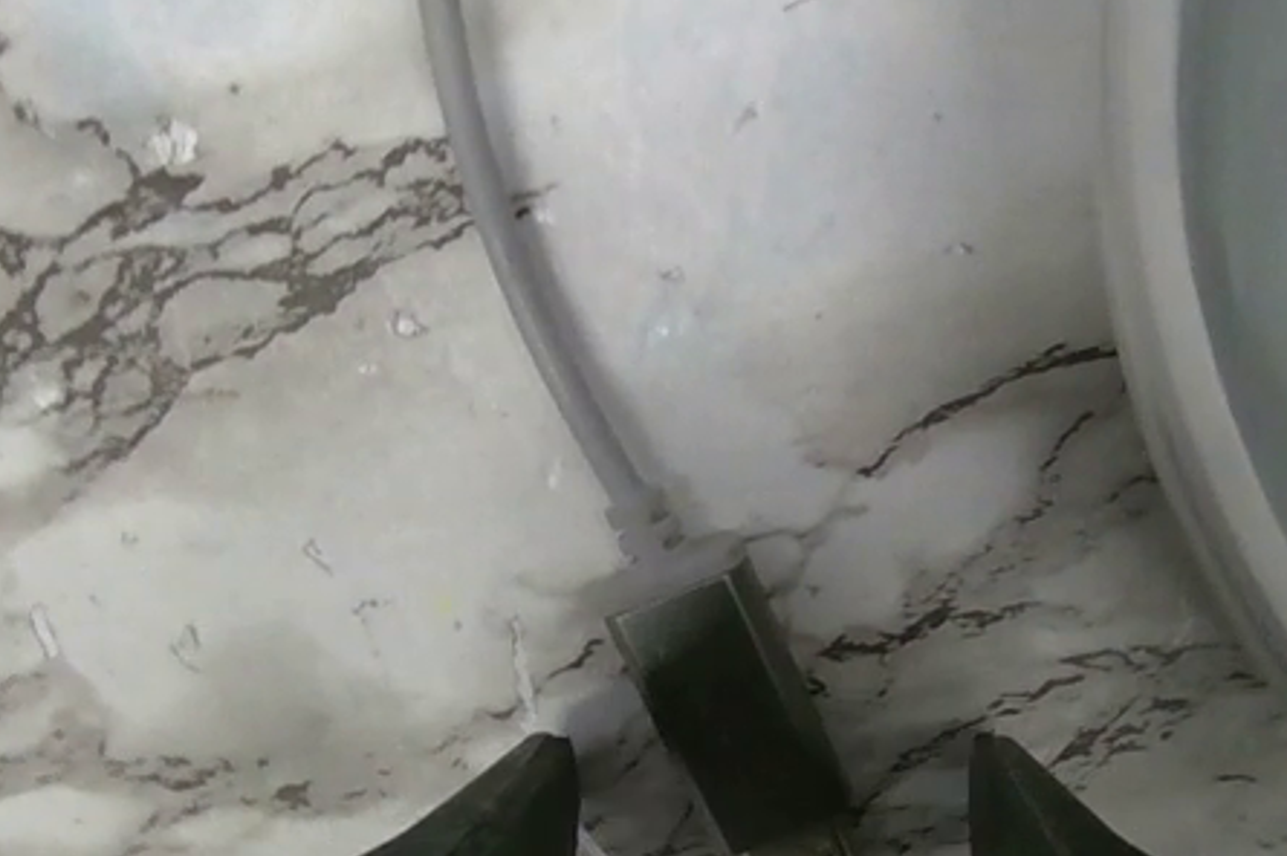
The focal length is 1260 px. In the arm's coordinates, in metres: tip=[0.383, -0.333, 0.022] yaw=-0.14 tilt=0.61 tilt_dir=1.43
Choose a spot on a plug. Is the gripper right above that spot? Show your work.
Plug: pixel (698, 631)
Where the gripper would land: (772, 762)
Error right in the image ≈ -0.008 m
Error up in the image ≈ 0.017 m
Image right, in the arm's axes = (cos(yaw), sin(yaw)) = (cos(-0.14), sin(-0.14)) = (0.990, -0.140)
Image up, in the arm's axes = (-sin(yaw), cos(yaw)) = (0.140, 0.990)
Move = error right · image right + error up · image up = -0.008 · (0.990, -0.140) + 0.017 · (0.140, 0.990) = (-0.006, 0.018) m
Goal = tip + move = (0.383, -0.333) + (-0.006, 0.018) = (0.377, -0.315) m
Distance to move = √((-0.006)² + 0.018²) = 0.019 m
Lined up (within 0.02 m)? 0.019 < 0.02, so yes
